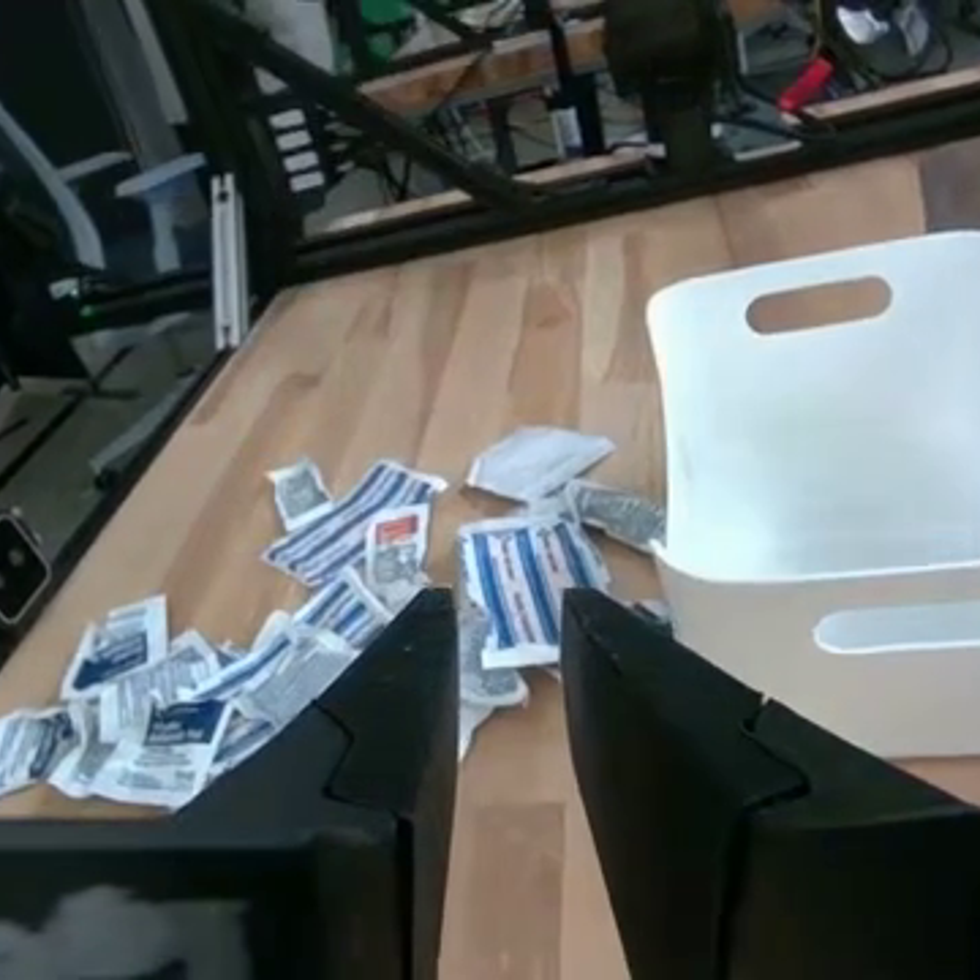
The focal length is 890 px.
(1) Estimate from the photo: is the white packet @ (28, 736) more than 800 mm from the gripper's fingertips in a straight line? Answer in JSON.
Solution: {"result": false}
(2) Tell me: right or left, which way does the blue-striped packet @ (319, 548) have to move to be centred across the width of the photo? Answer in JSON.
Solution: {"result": "right"}
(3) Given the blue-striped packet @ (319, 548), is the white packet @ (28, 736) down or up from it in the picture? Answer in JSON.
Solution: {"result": "down"}
